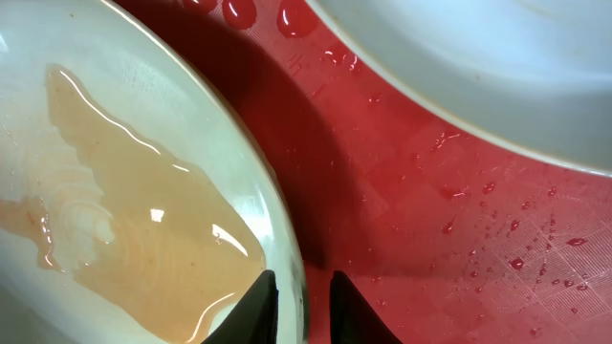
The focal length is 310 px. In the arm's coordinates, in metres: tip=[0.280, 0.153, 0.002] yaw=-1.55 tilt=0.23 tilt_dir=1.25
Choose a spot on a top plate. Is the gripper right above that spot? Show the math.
Top plate: pixel (500, 62)
Where the gripper would land: (305, 274)
Offset right in the picture ~ 0.045 m
Offset up in the picture ~ 0.064 m
Picture right, in the arm's axes = (cos(yaw), sin(yaw)) = (cos(-1.55), sin(-1.55)) = (0.021, -1.000)
Picture up, in the arm's axes = (-sin(yaw), cos(yaw)) = (1.000, 0.021)
Move = offset right * picture right + offset up * picture up = 0.045 * (0.021, -1.000) + 0.064 * (1.000, 0.021) = (0.065, -0.044) m
New position = tip + move = (0.280, 0.153) + (0.065, -0.044) = (0.345, 0.109) m
Distance to move = sqrt(0.065**2 + (-0.044)**2) = 0.078 m
Lined up (within 0.02 m)? 0.078 >= 0.02, so no
